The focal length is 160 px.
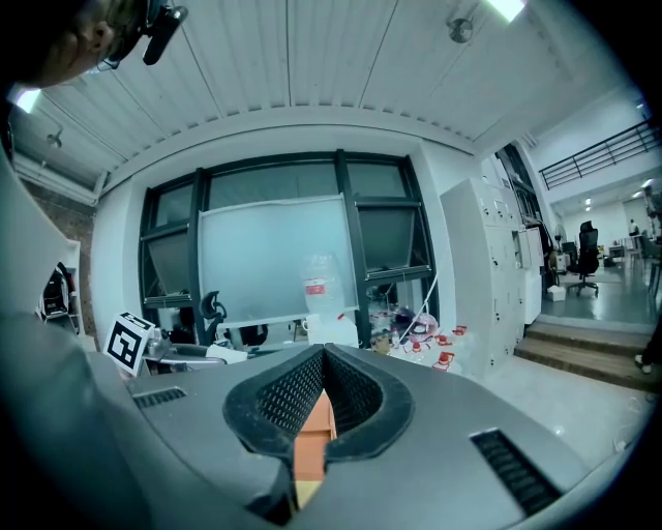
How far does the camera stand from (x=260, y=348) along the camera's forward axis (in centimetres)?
157.6

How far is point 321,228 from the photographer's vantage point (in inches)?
61.48

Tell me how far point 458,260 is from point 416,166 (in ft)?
4.068

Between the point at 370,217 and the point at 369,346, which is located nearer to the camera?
the point at 369,346

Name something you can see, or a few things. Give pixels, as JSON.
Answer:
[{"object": "orange box", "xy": [313, 430]}]

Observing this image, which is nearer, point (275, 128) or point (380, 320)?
point (275, 128)

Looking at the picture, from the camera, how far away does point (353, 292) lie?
5.162 feet

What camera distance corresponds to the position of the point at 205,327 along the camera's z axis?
1.283 meters

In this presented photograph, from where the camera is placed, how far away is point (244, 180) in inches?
61.12

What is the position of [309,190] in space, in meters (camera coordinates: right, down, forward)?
(-0.216, -0.864, 1.664)

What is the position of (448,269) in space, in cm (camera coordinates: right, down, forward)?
(123.8, 2.4, 139.6)

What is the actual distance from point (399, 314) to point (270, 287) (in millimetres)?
1510

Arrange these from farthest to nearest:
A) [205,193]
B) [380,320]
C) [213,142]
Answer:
[380,320], [205,193], [213,142]

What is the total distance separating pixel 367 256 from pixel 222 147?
196.6 centimetres

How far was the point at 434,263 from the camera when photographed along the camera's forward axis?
1.578 meters

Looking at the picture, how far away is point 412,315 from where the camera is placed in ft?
5.657

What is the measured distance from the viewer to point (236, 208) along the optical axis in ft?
4.719

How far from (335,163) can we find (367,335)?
194.0cm
